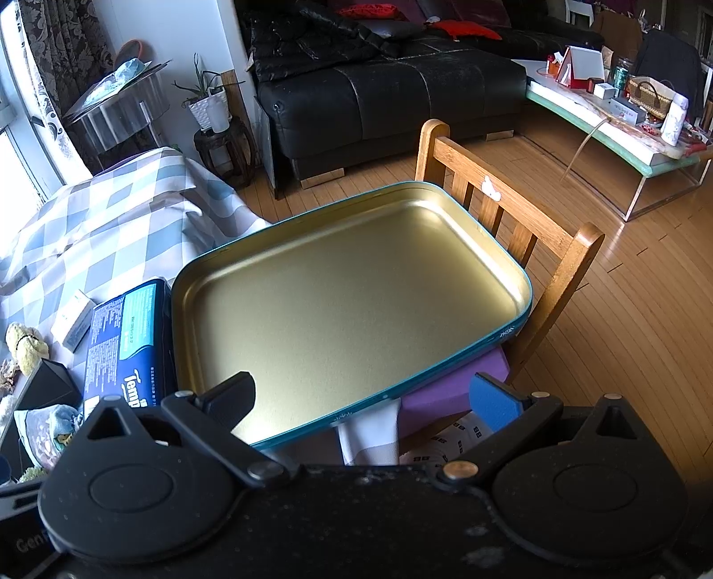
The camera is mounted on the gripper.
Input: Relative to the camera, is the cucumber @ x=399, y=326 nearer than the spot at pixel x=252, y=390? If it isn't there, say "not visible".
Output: not visible
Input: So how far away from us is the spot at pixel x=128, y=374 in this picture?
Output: 203 mm
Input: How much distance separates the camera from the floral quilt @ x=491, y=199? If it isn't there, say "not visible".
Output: not visible
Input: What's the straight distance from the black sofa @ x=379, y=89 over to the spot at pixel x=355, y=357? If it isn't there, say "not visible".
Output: 894 mm
